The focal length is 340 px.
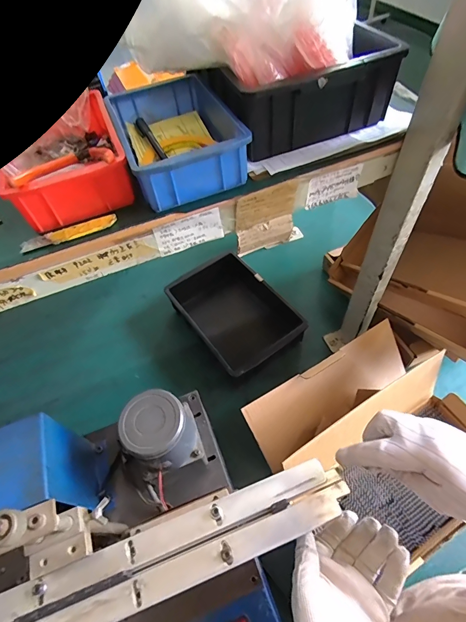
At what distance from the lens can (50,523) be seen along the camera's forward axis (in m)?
0.275

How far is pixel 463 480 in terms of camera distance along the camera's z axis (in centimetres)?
28.3

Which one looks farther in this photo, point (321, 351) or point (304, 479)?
point (321, 351)

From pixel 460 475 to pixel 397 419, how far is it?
2.50 inches

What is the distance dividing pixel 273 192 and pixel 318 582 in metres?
0.415

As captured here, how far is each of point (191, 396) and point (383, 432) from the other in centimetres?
29.8

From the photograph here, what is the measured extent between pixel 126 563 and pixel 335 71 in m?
0.532

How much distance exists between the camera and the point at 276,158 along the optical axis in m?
0.421

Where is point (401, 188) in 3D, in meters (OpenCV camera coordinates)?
(0.231, -0.168, 0.470)

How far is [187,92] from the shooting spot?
48.2 cm

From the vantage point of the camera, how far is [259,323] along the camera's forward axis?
0.795 m

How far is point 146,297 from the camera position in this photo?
890 millimetres

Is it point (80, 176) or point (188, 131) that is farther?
point (188, 131)

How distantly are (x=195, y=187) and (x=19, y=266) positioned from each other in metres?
0.211

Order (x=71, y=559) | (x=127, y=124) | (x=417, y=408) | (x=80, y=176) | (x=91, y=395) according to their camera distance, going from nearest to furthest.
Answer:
(x=71, y=559) < (x=80, y=176) < (x=127, y=124) < (x=417, y=408) < (x=91, y=395)

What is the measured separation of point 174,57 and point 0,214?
0.280m

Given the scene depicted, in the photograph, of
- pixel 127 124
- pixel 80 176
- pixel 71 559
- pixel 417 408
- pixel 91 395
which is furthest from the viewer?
pixel 91 395

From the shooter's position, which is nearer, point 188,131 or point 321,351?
point 188,131

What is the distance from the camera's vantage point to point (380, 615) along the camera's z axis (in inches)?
13.11

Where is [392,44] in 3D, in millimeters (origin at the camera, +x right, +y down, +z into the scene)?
(184, -308, 397)

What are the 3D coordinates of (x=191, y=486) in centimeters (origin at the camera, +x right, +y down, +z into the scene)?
(-5.8, 24.6, 48.2)

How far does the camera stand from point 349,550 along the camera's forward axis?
0.378 meters

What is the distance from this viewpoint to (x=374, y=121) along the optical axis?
44.3 cm
